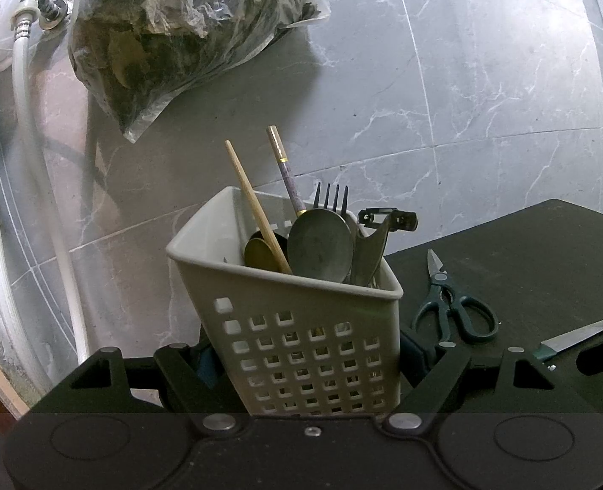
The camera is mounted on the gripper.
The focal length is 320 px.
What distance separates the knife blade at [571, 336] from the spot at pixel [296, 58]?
Best guess: 426 mm.
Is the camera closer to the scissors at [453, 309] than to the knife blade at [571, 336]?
no
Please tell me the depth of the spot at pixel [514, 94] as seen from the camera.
The spot at pixel [514, 94] sits about 409 mm away.
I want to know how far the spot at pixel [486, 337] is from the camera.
That's 238 mm.
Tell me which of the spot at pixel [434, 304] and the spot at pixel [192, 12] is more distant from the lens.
The spot at pixel [434, 304] is further.
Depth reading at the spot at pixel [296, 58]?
Around 337 mm.
